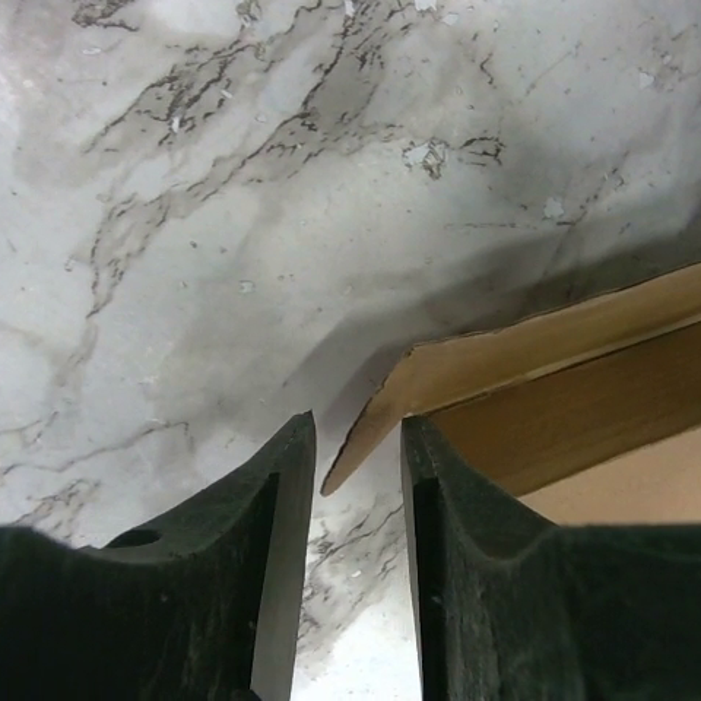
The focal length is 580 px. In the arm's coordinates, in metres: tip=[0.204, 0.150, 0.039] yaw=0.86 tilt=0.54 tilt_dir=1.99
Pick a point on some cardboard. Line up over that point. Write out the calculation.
Cardboard: at (447, 376)
Going straight down, the gripper lands at: (336, 378)
Gap right in the picture ≈ 0.029 m
Gap up in the picture ≈ 0.006 m
Picture right, in the arm's axes = (cos(yaw), sin(yaw)) = (cos(0.86), sin(0.86)) = (0.652, 0.758)
Picture up, in the arm's axes = (-sin(yaw), cos(yaw)) = (-0.758, 0.652)
Move = gap right × picture right + gap up × picture up = 0.029 × (0.652, 0.758) + 0.006 × (-0.758, 0.652) = (0.014, 0.026) m
New position = tip + move = (0.204, 0.150) + (0.014, 0.026) = (0.218, 0.176) m
Distance to move = √(0.014² + 0.026²) = 0.030 m
Lined up already (within 0.02 m)? 0.030 ≥ 0.02, so no
